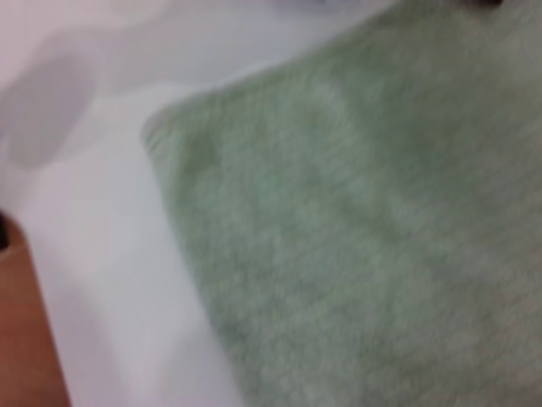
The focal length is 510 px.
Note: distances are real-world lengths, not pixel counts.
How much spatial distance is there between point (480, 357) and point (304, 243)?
3.98 inches

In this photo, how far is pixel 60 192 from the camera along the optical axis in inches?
13.17

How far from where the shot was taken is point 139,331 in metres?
0.285

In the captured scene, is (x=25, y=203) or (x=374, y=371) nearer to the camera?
(x=374, y=371)

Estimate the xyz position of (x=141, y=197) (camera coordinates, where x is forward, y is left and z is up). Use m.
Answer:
(0.319, 0.084, 0.005)

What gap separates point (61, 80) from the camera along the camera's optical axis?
1.233ft

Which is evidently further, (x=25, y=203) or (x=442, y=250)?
(x=25, y=203)

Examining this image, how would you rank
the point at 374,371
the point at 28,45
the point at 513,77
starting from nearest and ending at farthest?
1. the point at 374,371
2. the point at 513,77
3. the point at 28,45

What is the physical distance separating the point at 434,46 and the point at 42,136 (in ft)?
0.871

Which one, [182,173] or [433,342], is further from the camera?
[182,173]

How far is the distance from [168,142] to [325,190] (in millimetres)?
103

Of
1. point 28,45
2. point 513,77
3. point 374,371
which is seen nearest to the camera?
point 374,371

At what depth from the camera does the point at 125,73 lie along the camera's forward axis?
1.198 ft

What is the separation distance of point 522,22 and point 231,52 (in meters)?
0.183

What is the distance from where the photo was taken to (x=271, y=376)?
0.835 ft

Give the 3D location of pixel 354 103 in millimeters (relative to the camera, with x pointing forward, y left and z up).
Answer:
(309, -47, 61)

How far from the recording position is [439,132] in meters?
0.292

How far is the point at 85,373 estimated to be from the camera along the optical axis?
0.928 feet

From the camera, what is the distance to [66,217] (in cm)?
32.6

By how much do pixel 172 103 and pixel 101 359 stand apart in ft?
0.547

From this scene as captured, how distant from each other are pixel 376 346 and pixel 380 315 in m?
0.015

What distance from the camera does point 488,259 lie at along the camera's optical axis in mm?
259

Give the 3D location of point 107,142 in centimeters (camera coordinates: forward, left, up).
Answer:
(34.3, 11.3, 4.2)
